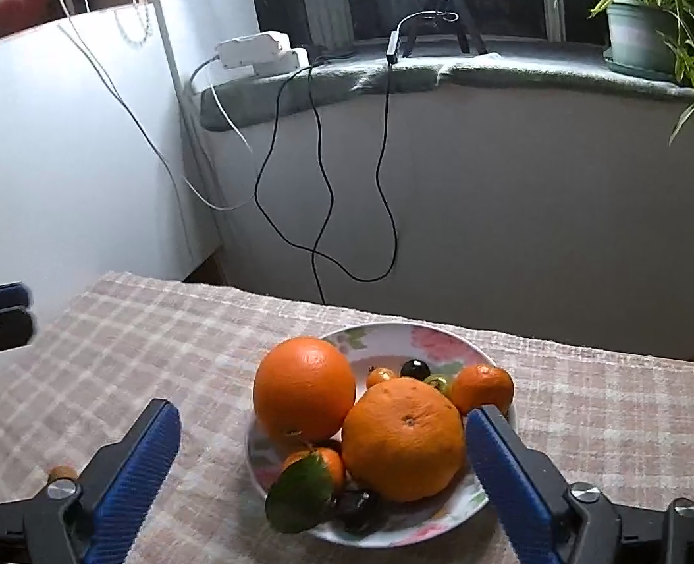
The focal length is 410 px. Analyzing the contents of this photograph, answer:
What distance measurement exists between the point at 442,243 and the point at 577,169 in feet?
0.800

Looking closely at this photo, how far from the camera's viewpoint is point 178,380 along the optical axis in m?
0.345

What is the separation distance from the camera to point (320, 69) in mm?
551

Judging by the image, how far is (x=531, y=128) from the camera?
1.562ft

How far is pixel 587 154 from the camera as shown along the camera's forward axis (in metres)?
0.462

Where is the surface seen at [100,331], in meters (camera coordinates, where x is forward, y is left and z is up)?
(0.421, 0.295, -0.057)

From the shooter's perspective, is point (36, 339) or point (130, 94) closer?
point (36, 339)

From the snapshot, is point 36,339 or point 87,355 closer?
point 87,355

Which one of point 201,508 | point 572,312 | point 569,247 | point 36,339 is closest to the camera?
point 201,508

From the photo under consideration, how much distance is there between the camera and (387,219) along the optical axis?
2.095ft

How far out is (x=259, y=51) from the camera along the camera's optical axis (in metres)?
0.572

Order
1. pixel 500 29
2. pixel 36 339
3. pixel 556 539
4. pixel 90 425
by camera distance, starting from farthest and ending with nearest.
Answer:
1. pixel 500 29
2. pixel 36 339
3. pixel 90 425
4. pixel 556 539

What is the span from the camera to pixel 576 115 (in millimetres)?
441

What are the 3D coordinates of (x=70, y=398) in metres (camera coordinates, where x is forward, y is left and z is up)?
(0.331, 0.281, -0.117)

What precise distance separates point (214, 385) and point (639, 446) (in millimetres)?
351

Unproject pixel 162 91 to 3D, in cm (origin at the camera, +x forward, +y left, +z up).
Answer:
(61.2, 32.2, 34.3)

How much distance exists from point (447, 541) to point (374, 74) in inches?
21.34

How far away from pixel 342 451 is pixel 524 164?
0.460m

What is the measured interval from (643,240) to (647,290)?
0.304 feet

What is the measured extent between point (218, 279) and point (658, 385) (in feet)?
2.715

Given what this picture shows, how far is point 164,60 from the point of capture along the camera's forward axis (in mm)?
599

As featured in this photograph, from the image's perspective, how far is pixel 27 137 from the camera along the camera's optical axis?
400 mm
